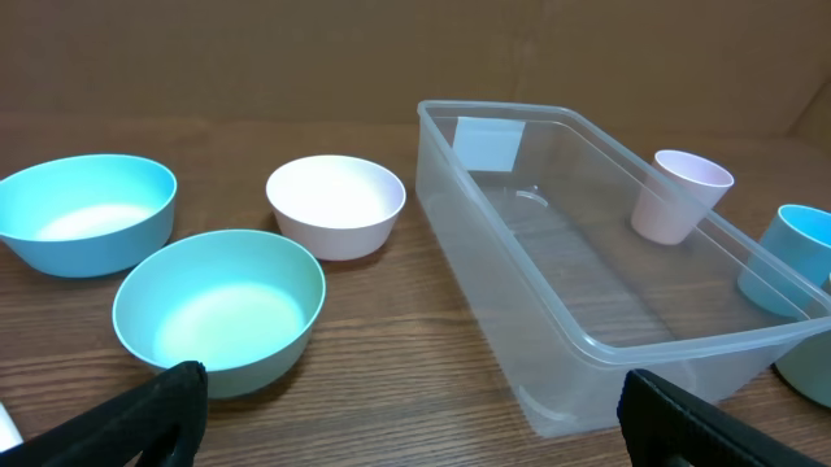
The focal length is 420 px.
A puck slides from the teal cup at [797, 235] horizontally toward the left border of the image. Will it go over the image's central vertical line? yes
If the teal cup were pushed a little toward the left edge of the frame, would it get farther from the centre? no
